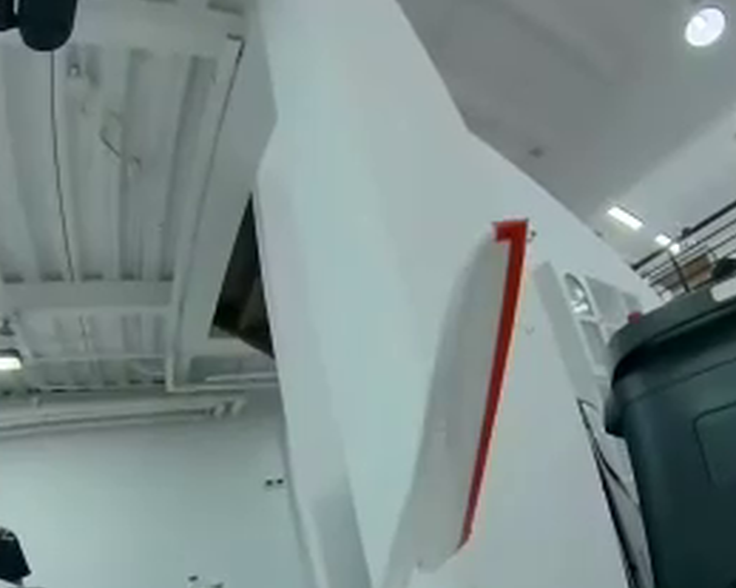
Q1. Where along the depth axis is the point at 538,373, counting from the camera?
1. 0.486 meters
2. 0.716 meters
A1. 1. 0.486 meters

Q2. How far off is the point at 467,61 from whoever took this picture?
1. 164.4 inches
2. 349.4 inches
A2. 1. 164.4 inches

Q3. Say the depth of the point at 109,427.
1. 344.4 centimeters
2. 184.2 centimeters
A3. 1. 344.4 centimeters

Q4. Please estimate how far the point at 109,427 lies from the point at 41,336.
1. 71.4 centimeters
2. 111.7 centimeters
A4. 2. 111.7 centimeters

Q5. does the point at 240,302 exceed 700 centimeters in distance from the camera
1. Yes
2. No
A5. 2. No

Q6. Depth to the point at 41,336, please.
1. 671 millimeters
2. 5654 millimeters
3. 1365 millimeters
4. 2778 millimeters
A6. 4. 2778 millimeters

